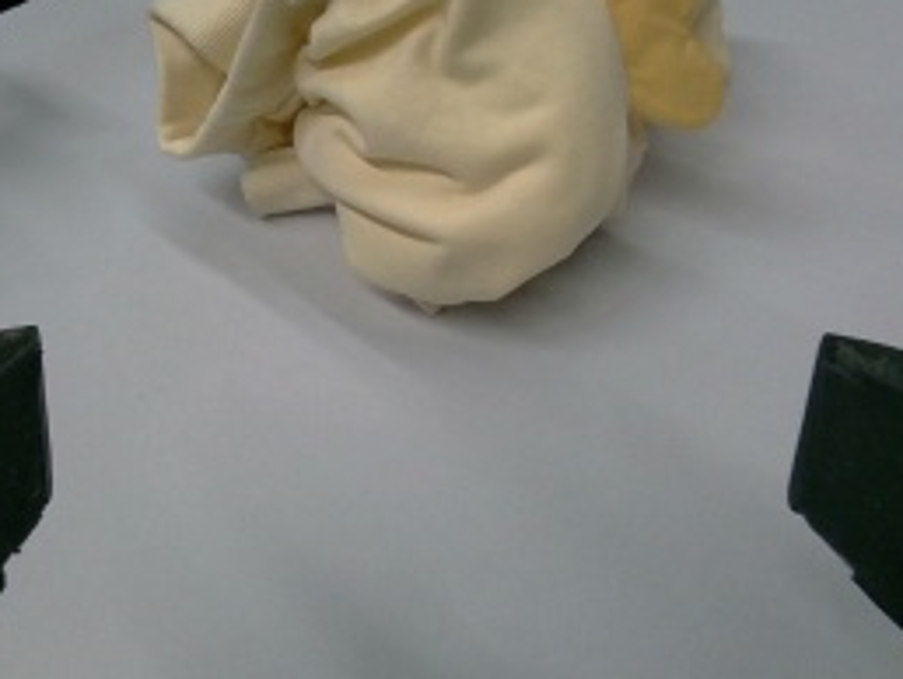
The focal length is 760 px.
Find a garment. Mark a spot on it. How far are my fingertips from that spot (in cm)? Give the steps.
Where the fingertips would meet: at (402, 338), depth ~ 11.2 cm
Garment: at (456, 85), depth ~ 19.1 cm
Forward = object depth - fingertip depth = 19.1 - 11.2 = 7.9 cm
Right of the fingertips ~ 2.0 cm
Down from the fingertips ~ -5.9 cm
Distance = sqrt(forward**2 + right**2 + down**2) = sqrt(7.9**2 + 2.0**2 + (-5.9)**2) = 10.1 cm
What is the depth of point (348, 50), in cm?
20.8
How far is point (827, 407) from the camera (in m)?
0.079
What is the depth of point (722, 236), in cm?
22.2
